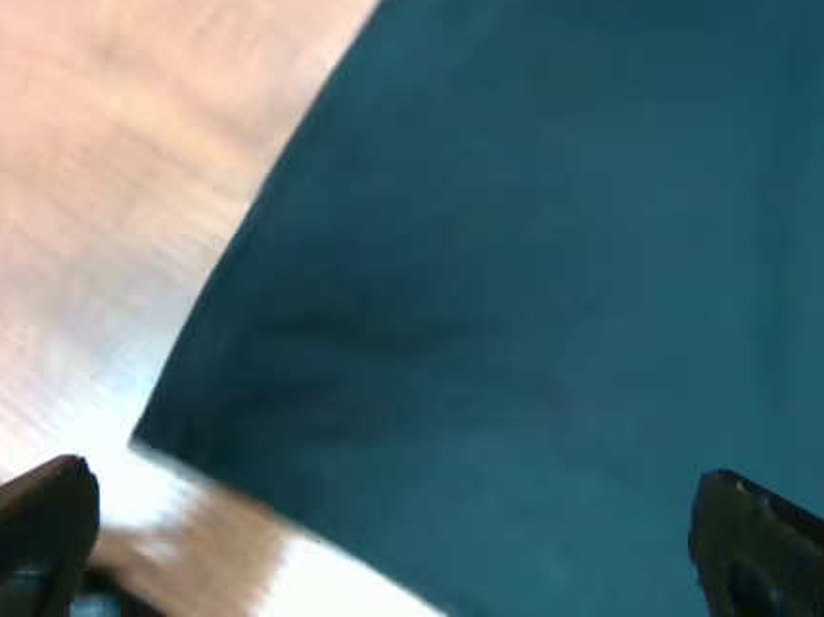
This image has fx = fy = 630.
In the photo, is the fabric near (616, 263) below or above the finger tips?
above
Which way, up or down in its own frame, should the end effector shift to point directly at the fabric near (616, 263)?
down
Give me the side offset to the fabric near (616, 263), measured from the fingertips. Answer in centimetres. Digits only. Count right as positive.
9.9
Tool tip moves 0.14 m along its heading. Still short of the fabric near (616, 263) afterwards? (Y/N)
Y
